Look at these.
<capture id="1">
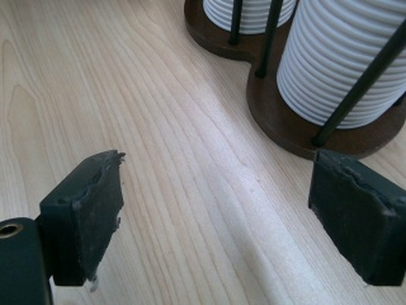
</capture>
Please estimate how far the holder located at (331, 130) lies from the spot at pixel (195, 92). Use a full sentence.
Between the holder located at (331, 130) and the spot at pixel (195, 92), the distance is 10.1 cm.
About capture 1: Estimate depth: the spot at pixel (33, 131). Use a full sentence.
Seen from the camera, the spot at pixel (33, 131) lies at a depth of 19.9 cm.
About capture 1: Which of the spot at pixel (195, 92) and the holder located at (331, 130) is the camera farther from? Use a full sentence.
Between the holder located at (331, 130) and the spot at pixel (195, 92), the one that lies farther from the camera is the spot at pixel (195, 92).
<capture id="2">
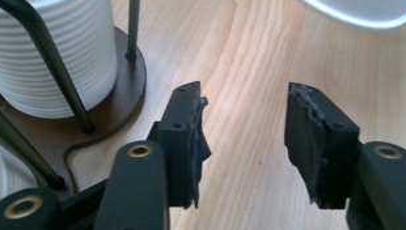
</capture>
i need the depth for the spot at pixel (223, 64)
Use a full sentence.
The spot at pixel (223, 64) appears at a camera distance of 24.8 cm.
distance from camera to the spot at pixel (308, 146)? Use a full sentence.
In this image, the depth of the spot at pixel (308, 146) is roughly 9.0 cm.
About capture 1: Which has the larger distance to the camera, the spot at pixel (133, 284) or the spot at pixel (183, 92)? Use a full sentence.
Between the spot at pixel (133, 284) and the spot at pixel (183, 92), the object deeper in the scene is the spot at pixel (183, 92).
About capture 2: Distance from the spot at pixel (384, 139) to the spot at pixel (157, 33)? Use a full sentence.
Between the spot at pixel (157, 33) and the spot at pixel (384, 139), the distance is 22.4 cm.
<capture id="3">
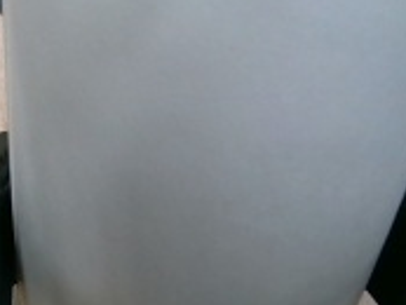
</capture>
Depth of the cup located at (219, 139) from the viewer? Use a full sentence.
The distance between the camera and the cup located at (219, 139) comes out to 4.6 cm.
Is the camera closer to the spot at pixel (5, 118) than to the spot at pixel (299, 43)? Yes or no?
No
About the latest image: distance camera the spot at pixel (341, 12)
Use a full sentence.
The camera depth at the spot at pixel (341, 12) is 4.2 cm.
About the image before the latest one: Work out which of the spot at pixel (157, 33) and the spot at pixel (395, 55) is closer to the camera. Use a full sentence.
Checking the spot at pixel (157, 33) against the spot at pixel (395, 55), the one with less depth is the spot at pixel (157, 33).
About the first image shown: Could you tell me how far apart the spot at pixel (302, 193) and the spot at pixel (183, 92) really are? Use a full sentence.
The direct distance between the spot at pixel (302, 193) and the spot at pixel (183, 92) works out to 11.2 cm.
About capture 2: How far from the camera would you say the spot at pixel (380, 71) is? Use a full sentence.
The camera depth at the spot at pixel (380, 71) is 28.5 cm.
